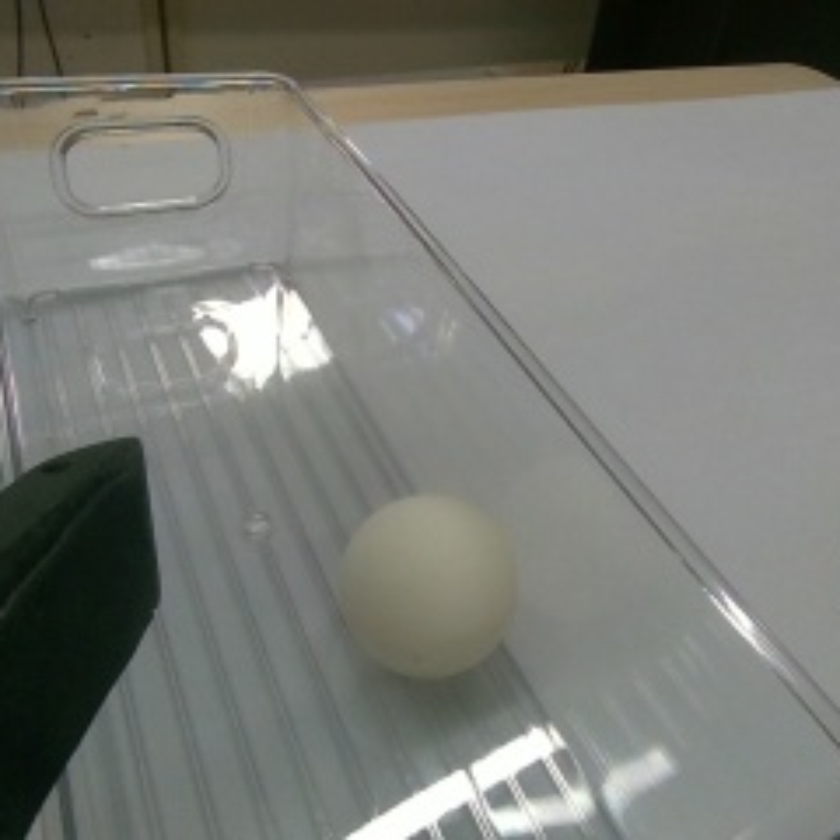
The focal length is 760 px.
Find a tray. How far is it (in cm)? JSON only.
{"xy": [120, 264], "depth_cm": 28.7}
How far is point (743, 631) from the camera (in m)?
0.116
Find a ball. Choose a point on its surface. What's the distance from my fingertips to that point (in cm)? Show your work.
Where the fingertips would meet: at (488, 470), depth ≈ 11.4 cm
Ball: at (428, 582), depth ≈ 16.1 cm
Ahead = object depth − fingertip depth = 16.1 − 11.4 = 4.7 cm
Right of the fingertips ≈ -0.9 cm
Down from the fingertips ≈ 2.7 cm
Straight-line distance = √(ahead² + right² + down²) = √(4.7² + (-0.9)² + 2.7²) = 5.5 cm
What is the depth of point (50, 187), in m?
0.251
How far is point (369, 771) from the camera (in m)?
0.165
